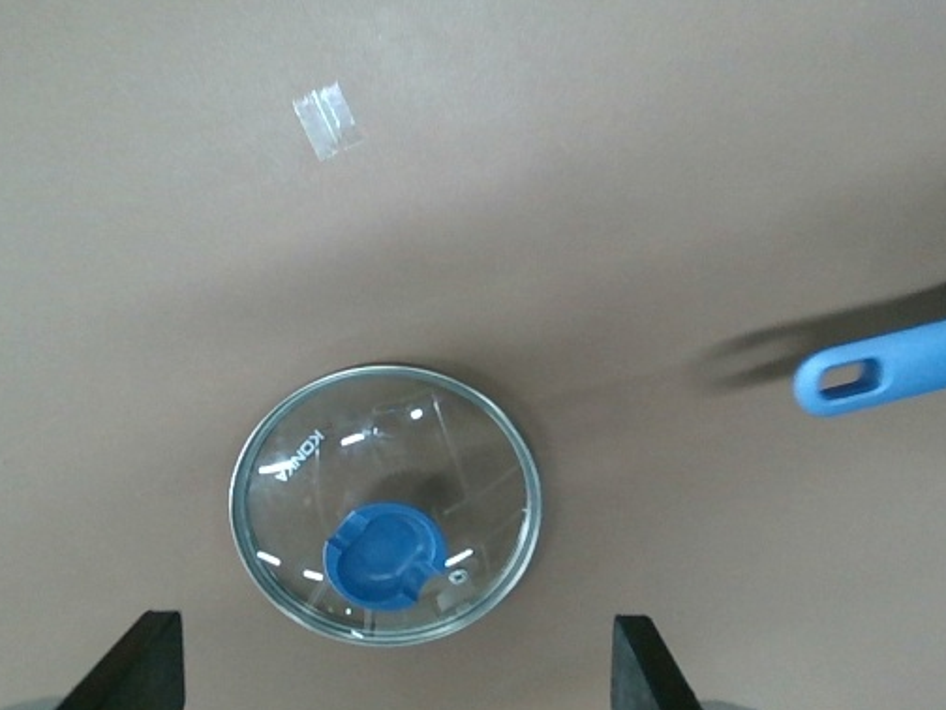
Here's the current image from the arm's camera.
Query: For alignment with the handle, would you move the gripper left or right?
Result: right
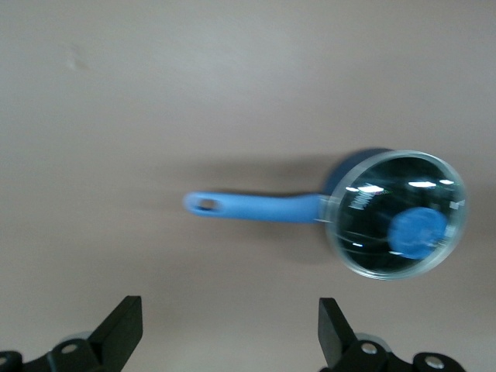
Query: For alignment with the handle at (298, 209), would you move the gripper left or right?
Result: right
